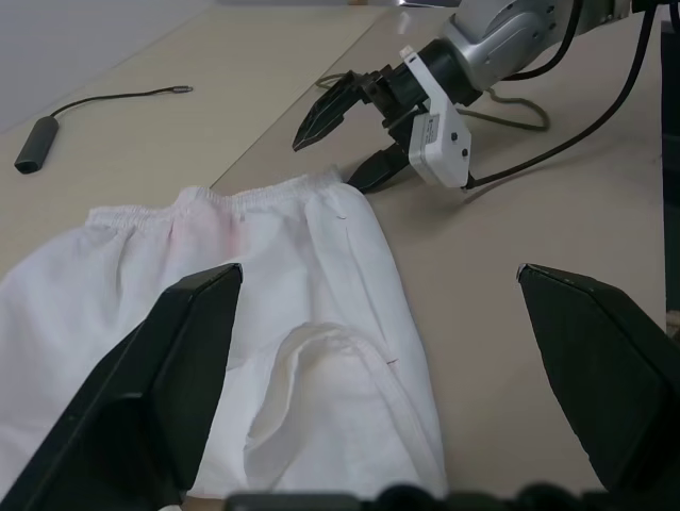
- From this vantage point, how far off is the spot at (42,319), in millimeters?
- ~325 millimeters
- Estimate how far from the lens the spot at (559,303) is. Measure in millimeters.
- ~87 millimeters
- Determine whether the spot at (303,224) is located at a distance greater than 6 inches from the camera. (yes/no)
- yes
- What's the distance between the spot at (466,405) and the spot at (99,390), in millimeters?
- ~217 millimeters
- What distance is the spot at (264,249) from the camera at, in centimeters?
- ~34.8 centimeters
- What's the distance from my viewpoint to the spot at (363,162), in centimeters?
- ~39.4 centimeters
